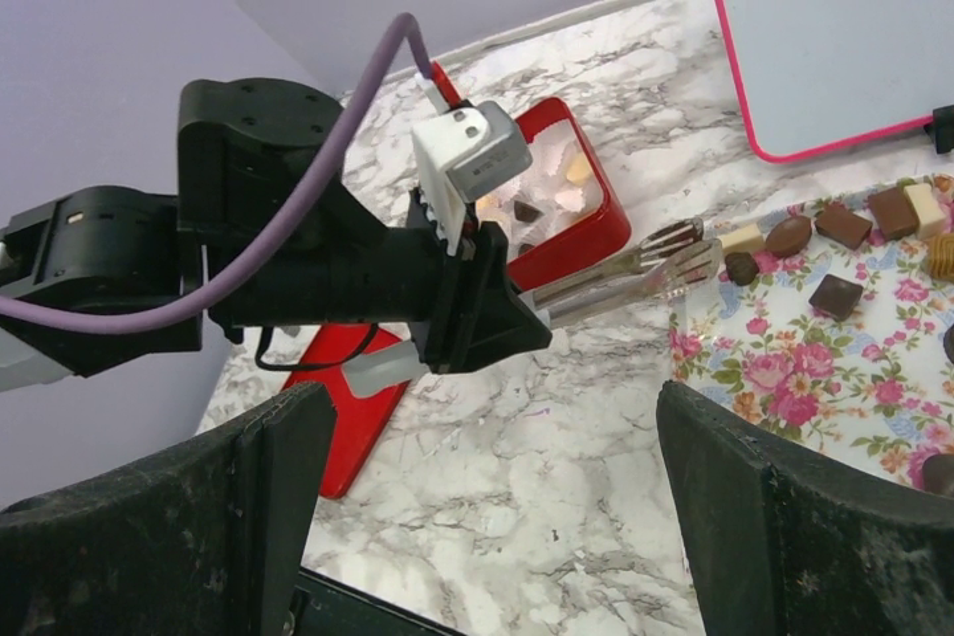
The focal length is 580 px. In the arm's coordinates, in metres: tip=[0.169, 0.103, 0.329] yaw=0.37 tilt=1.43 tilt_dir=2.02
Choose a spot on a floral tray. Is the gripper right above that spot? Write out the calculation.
Floral tray: pixel (849, 384)
Going straight down, the gripper lands at: (750, 557)
Error right in the image ≈ 0.089 m
Error up in the image ≈ 0.103 m
Image right, in the arm's axes = (cos(yaw), sin(yaw)) = (cos(0.37), sin(0.37)) = (0.932, 0.362)
Image up, in the arm's axes = (-sin(yaw), cos(yaw)) = (-0.362, 0.932)
Move = error right × image right + error up × image up = 0.089 × (0.932, 0.362) + 0.103 × (-0.362, 0.932) = (0.046, 0.128) m
New position = tip + move = (0.169, 0.103) + (0.046, 0.128) = (0.215, 0.231) m
Length of the move = √(0.046² + 0.128²) = 0.136 m
Lined up (within 0.02 m)? 0.136 ≥ 0.02, so no
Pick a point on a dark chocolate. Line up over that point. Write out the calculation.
Dark chocolate: pixel (889, 204)
Going straight down, the gripper lands at: (750, 557)
Error right in the image ≈ 0.151 m
Error up in the image ≈ 0.224 m
Image right, in the arm's axes = (cos(yaw), sin(yaw)) = (cos(0.37), sin(0.37)) = (0.932, 0.362)
Image up, in the arm's axes = (-sin(yaw), cos(yaw)) = (-0.362, 0.932)
Move = error right × image right + error up × image up = 0.151 × (0.932, 0.362) + 0.224 × (-0.362, 0.932) = (0.060, 0.263) m
New position = tip + move = (0.169, 0.103) + (0.060, 0.263) = (0.229, 0.366) m
Length of the move = √(0.060² + 0.263²) = 0.270 m
Already lined up (within 0.02 m)? 0.270 ≥ 0.02, so no
